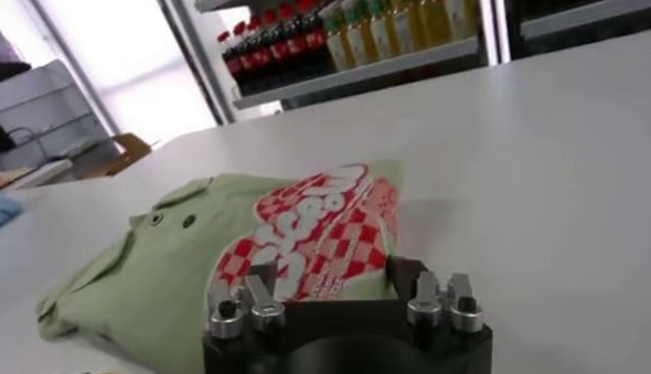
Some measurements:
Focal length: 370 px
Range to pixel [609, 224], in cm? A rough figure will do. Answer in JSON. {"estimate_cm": 22}
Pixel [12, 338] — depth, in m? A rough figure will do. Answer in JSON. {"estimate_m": 0.34}
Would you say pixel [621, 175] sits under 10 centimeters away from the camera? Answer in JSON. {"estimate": false}
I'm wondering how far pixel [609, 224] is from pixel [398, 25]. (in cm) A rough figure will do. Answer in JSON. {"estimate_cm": 94}
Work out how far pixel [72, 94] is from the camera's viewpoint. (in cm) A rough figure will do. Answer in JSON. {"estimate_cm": 281}
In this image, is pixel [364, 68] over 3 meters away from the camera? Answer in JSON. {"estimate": false}
